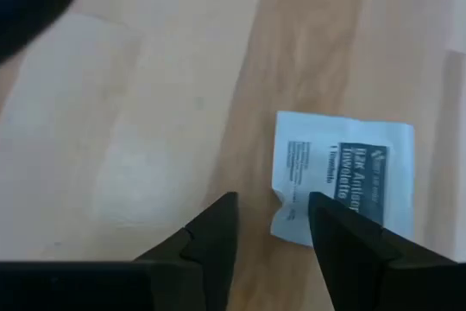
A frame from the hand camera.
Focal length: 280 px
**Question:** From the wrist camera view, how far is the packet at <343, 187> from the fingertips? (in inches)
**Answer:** That's about 1.3 inches.

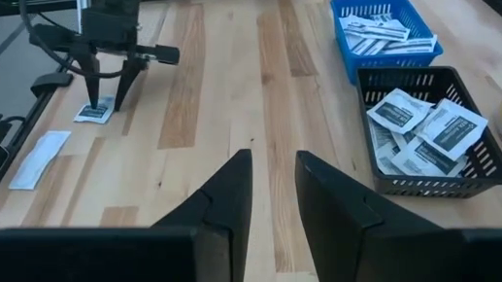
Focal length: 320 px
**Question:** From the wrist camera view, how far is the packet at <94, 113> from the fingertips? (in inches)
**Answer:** That's about 15.4 inches.

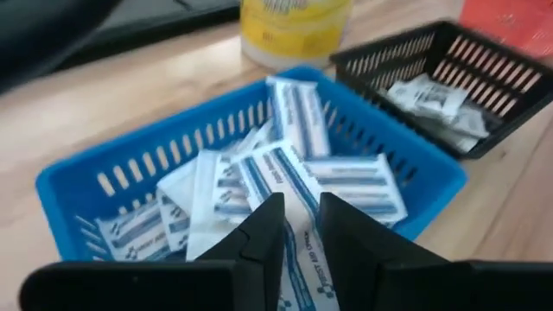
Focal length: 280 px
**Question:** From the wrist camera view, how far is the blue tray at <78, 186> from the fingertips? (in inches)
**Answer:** That's about 4.0 inches.

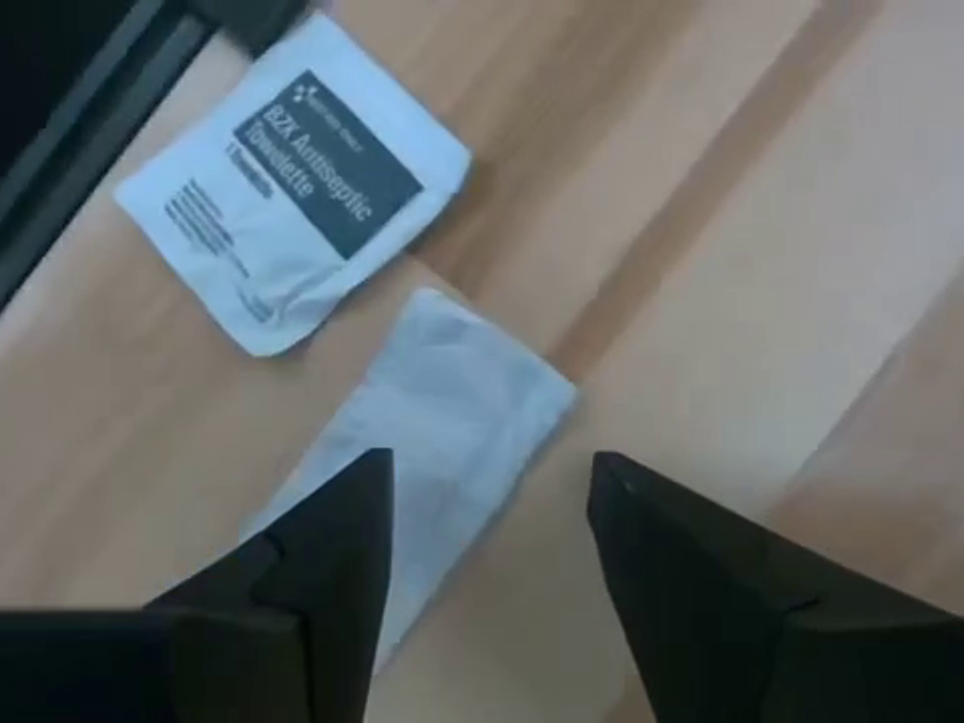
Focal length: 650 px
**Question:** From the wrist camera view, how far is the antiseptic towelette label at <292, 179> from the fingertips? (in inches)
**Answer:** That's about 2.5 inches.

